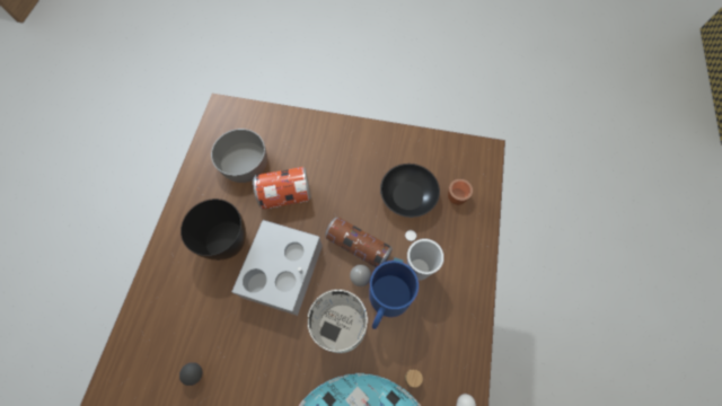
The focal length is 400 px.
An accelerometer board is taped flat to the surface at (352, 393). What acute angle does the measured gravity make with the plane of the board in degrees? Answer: 90°
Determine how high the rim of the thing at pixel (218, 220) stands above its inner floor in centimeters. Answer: 9 cm
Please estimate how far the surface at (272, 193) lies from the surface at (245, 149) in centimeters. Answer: 18 cm
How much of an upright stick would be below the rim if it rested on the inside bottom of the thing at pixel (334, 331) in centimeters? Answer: 13 cm
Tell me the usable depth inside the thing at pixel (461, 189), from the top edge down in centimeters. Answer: 3 cm
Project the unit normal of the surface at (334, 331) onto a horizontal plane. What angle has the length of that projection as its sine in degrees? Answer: 0°
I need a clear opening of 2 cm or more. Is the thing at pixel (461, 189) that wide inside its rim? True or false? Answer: true
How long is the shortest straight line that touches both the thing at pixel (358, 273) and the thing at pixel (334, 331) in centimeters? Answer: 4 cm
